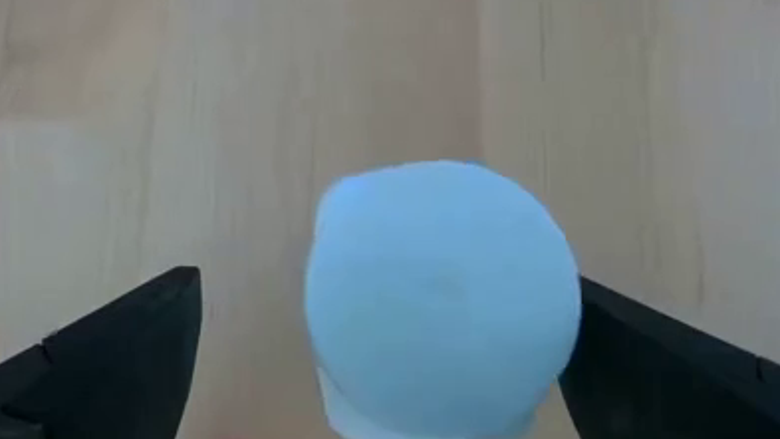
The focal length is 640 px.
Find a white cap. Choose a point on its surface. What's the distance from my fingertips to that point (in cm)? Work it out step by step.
Where the fingertips would meet: pixel (376, 303), depth ≈ 11.0 cm
White cap: pixel (441, 302), depth ≈ 8.6 cm
Ahead = object depth - fingertip depth = 8.6 - 11.0 = -2.4 cm
Right of the fingertips ≈ 0.7 cm
Down from the fingertips ≈ -0.4 cm
Total distance = sqrt(ahead^2 + right^2 + down^2) = sqrt((-2.4)^2 + 0.7^2 + (-0.4)^2) = 2.5 cm
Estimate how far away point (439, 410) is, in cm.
8.4
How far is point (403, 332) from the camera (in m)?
0.086
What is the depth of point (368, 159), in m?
0.181
